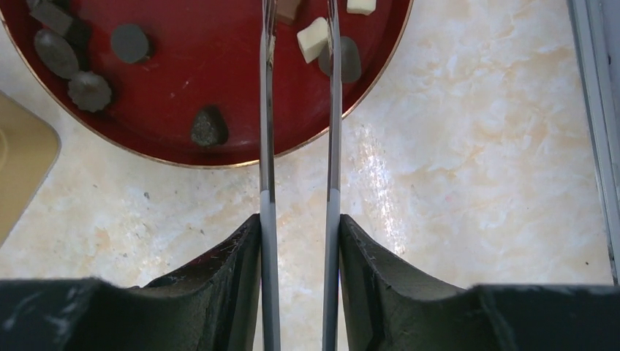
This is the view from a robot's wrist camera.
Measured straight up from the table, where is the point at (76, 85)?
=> 0.024 m
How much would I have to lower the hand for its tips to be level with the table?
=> 0.122 m
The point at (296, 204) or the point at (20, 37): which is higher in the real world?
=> The point at (20, 37)
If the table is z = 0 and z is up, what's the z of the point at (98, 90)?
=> 0.022 m
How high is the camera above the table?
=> 0.266 m
